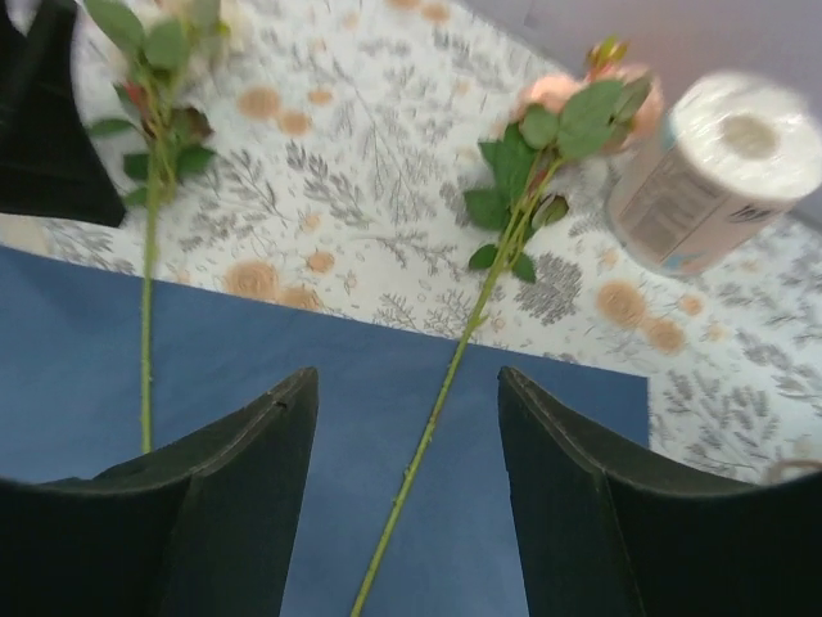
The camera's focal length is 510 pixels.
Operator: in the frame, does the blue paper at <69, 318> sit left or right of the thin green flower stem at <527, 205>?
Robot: Left.
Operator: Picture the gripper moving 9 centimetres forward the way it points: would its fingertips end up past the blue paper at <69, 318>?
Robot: No.
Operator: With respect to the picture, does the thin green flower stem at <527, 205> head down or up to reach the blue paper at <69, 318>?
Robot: Down.
